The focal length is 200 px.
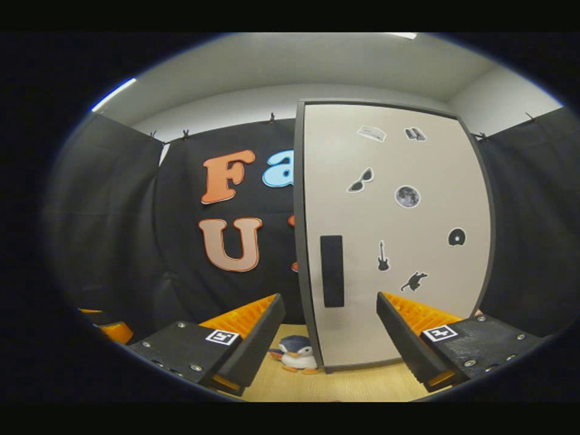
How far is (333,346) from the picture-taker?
293 millimetres

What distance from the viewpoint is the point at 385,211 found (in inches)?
11.21

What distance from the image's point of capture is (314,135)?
1.050ft

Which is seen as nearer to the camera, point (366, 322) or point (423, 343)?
point (423, 343)

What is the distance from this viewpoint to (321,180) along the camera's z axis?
1.010 ft

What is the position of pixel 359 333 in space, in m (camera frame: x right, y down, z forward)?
(0.119, 0.249, 0.282)

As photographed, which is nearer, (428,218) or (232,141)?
(428,218)

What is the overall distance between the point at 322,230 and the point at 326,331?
0.21 m

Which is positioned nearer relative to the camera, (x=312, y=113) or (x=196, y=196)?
(x=312, y=113)

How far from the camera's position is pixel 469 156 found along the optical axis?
0.836 ft

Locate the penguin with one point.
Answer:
(296,353)

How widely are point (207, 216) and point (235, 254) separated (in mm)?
250

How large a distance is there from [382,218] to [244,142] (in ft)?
2.81

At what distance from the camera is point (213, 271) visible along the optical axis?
2.883 feet

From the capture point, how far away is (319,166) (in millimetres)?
311

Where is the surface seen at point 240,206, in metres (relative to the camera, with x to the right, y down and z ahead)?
(-0.229, -0.058, 0.872)

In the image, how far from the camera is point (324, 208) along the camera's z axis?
0.30 meters

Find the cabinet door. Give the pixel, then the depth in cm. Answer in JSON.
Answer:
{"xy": [397, 241], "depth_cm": 27.7}

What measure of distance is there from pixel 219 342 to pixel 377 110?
444 millimetres
